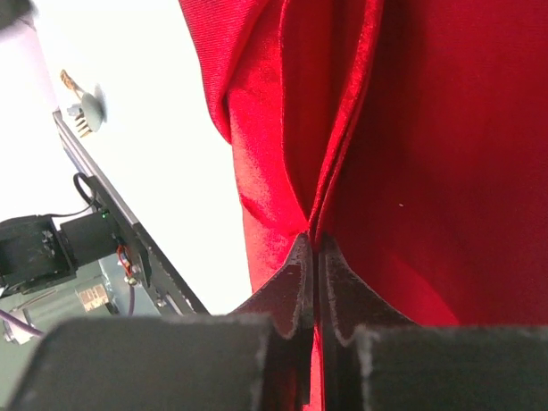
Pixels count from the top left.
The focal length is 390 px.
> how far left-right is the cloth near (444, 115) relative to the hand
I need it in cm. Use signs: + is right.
3.6
